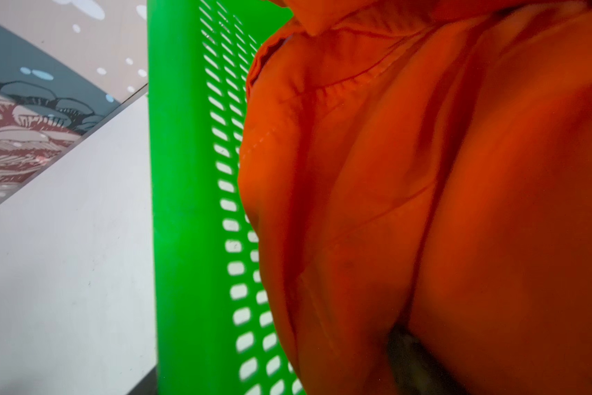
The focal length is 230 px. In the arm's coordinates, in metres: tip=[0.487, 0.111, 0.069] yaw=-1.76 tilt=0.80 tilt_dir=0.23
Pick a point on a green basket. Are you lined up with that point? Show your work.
Green basket: pixel (224, 367)
Spot straight below the gripper: (295, 337)
Error right in the image: about -0.006 m
Error up in the image: about 0.001 m
Image right, in the arm's axes = (cos(yaw), sin(yaw)) = (cos(-1.76), sin(-1.76)) = (-0.188, -0.982)
Image up, in the arm's axes = (-sin(yaw), cos(yaw)) = (0.982, -0.188)
Move = error right * image right + error up * image up = -0.006 * (-0.188, -0.982) + 0.001 * (0.982, -0.188) = (0.002, 0.006) m
Target = tip + move = (0.487, 0.111) + (0.002, 0.006) = (0.489, 0.117) m
Length of the move = sqrt(0.002^2 + 0.006^2) = 0.006 m
Lined up (within 0.02 m)? 0.006 < 0.02, so yes
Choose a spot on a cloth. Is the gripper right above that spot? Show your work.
Cloth: pixel (436, 152)
Spot straight below the gripper: (295, 337)
Error right in the image: about 0.058 m
Error up in the image: about 0.064 m
Image right, in the arm's axes = (cos(yaw), sin(yaw)) = (cos(-1.76), sin(-1.76)) = (-0.188, -0.982)
Image up, in the arm's axes = (-sin(yaw), cos(yaw)) = (0.982, -0.188)
Move = error right * image right + error up * image up = 0.058 * (-0.188, -0.982) + 0.064 * (0.982, -0.188) = (0.052, -0.069) m
Target = tip + move = (0.487, 0.111) + (0.052, -0.069) = (0.539, 0.042) m
Length of the move = sqrt(0.052^2 + (-0.069)^2) = 0.086 m
Lined up (within 0.02 m)? 0.086 >= 0.02, so no
